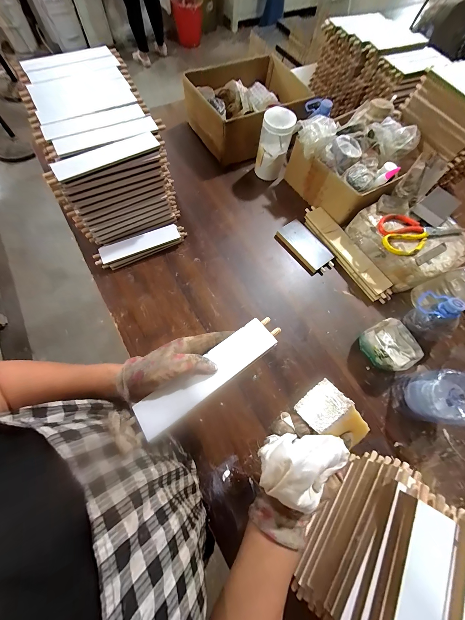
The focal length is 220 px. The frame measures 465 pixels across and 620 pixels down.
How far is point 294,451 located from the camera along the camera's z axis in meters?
0.226

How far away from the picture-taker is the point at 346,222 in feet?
1.969

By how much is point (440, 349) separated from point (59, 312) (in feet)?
5.528

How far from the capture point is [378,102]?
1.974ft

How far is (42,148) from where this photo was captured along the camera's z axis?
1.400 feet

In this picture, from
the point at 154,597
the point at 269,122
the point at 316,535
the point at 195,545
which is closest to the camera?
the point at 154,597

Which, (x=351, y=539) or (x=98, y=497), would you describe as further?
(x=351, y=539)

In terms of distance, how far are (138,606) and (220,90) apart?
1.035m

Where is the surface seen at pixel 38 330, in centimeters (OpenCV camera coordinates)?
(-110.8, 11.8, 126.4)

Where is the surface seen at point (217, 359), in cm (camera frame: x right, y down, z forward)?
(-1.9, 6.5, 28.6)

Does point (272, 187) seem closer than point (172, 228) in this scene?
No

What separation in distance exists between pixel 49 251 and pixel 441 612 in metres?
1.969

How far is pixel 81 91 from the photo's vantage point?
0.490 m

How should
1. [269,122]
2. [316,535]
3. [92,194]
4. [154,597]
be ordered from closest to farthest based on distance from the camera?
[154,597] < [316,535] < [92,194] < [269,122]

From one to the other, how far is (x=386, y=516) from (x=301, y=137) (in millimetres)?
746

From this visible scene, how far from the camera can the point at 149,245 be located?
54.1 cm

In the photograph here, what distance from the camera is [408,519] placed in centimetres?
26.8

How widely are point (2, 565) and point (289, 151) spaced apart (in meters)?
0.829

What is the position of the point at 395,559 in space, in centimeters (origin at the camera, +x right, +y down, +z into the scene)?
(19.0, 29.0, 25.7)

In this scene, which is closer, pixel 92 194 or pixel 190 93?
pixel 92 194

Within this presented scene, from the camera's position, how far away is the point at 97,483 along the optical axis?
184mm

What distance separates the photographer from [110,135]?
439 mm

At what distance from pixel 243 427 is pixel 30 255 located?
177.4cm
